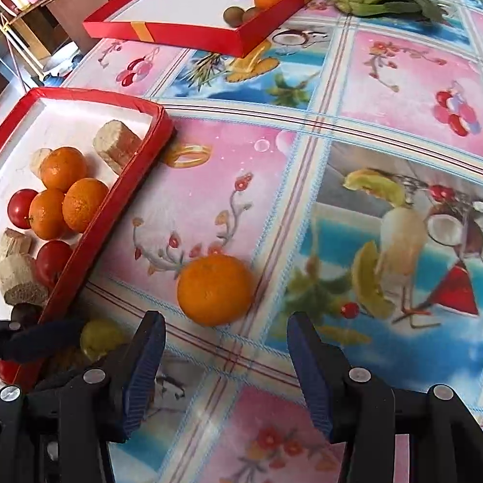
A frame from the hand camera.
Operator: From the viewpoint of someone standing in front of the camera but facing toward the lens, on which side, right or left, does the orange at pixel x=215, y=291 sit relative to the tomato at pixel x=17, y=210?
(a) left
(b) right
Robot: a
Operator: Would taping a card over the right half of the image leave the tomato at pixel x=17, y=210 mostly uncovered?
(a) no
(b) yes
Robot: b
